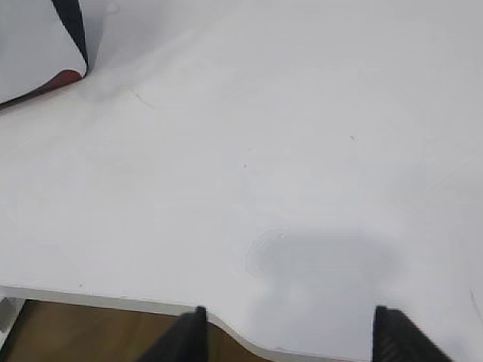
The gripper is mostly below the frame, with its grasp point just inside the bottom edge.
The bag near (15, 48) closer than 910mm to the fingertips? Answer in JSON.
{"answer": true}
